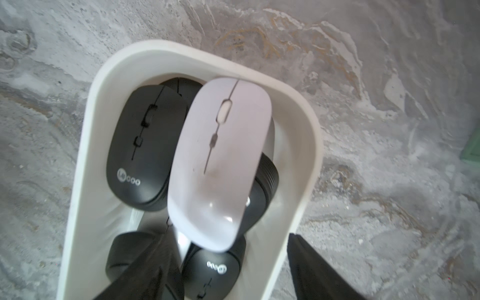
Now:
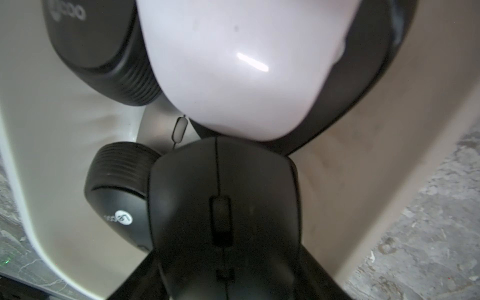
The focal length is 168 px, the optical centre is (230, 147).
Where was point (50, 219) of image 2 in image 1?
[77, 288]
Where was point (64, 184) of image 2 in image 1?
[91, 261]
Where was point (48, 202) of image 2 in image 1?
[80, 275]
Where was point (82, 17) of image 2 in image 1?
[138, 184]
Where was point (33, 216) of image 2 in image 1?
[70, 287]
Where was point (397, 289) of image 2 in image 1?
out of view
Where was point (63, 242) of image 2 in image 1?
out of view
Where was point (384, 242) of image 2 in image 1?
hidden
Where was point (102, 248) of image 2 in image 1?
out of view
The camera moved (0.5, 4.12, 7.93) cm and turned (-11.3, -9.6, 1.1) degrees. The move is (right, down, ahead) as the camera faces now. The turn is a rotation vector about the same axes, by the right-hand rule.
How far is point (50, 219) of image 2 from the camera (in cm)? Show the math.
Match in image 1: (77, 288)
Lens distortion: small, but non-square pixels can throw off triangulation
Depth by eye ≈ 9.5 cm
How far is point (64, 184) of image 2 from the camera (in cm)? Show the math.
Match in image 1: (91, 261)
Lens distortion: small, but non-square pixels can throw off triangulation
Depth by eye ≈ 9.6 cm
